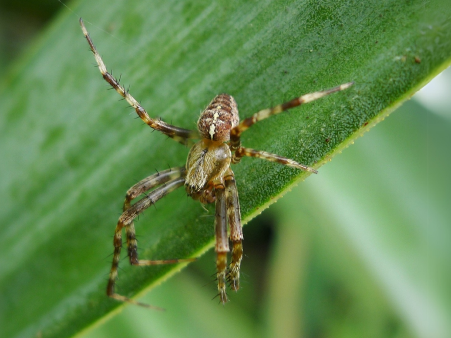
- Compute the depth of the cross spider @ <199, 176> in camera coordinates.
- 3.7 centimetres
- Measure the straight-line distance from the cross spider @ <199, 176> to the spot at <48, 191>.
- 1.3 centimetres
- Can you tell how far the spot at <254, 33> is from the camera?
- 3.0 centimetres
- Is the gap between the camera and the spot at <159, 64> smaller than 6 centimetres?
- yes
